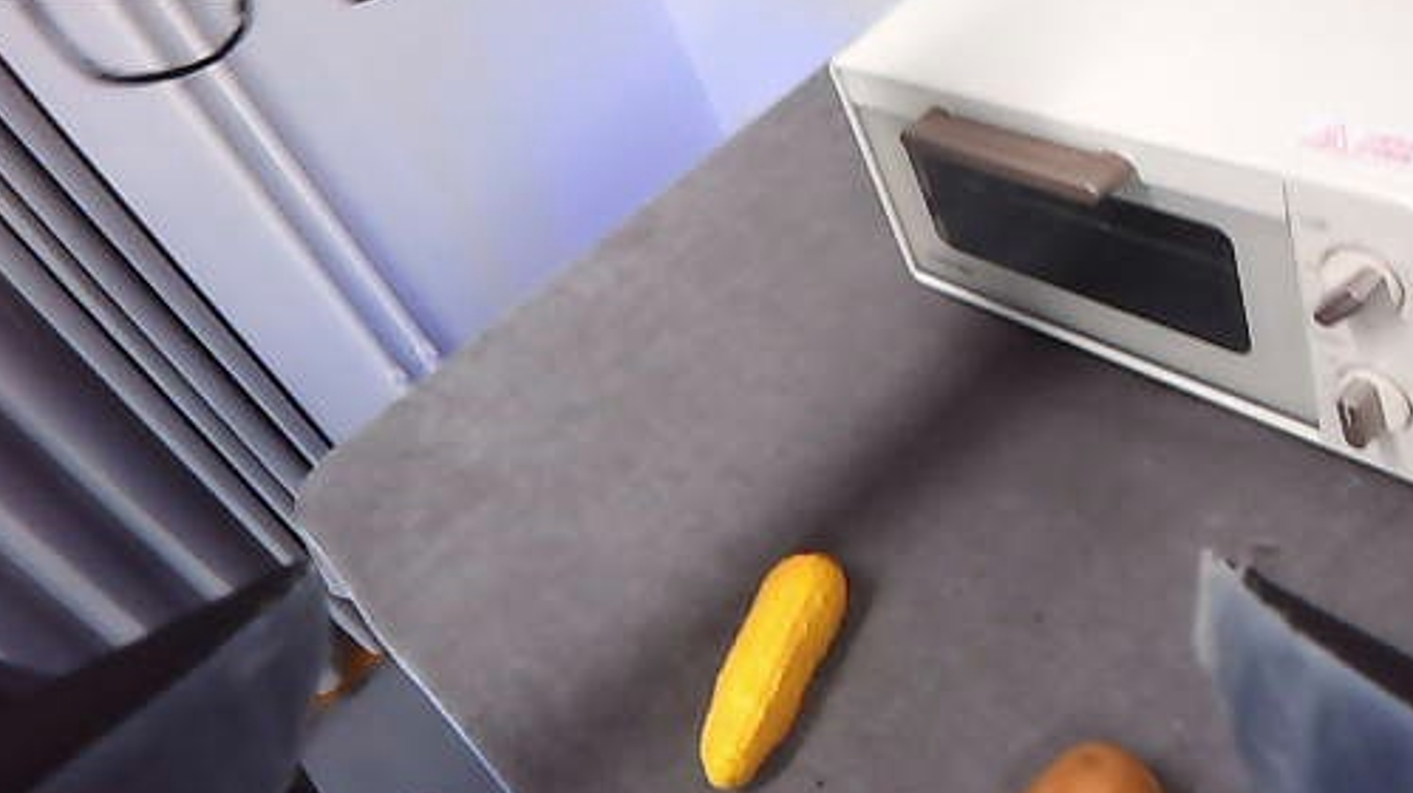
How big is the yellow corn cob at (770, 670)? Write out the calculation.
Actual span ≈ 13.1 cm
Opposite edges: (717, 785), (826, 554)
Span in pixels = √((826 - 717)² + (785 - 554)²) = 255 px
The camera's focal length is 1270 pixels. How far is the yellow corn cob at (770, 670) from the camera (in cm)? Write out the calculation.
Depth = focal length × actual span / span in pixels = 1270 × 13.1 / 255 = 65.2 cm
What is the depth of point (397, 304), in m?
1.64
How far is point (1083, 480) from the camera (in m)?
0.71
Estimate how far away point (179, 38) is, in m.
1.38
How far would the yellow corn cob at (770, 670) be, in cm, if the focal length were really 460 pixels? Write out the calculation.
Depth = focal length × actual span / span in pixels = 460 × 13.1 / 255 = 23.6 cm
